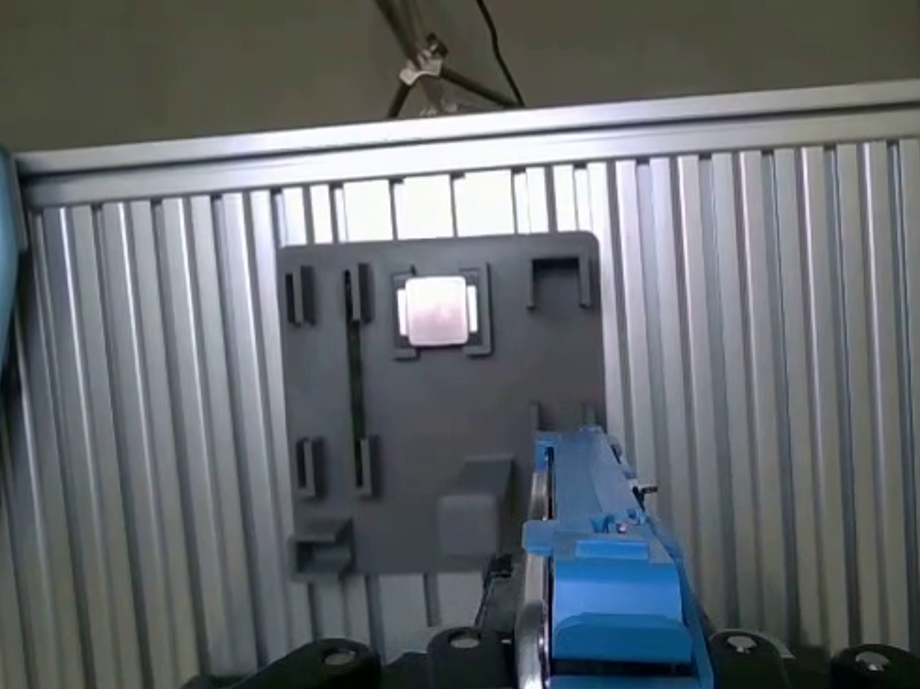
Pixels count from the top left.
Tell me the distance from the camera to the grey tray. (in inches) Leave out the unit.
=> 19
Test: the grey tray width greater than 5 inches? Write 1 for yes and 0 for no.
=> 1
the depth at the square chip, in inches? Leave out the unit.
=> 18
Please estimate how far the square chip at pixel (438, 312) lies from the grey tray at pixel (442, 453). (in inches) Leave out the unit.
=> 4
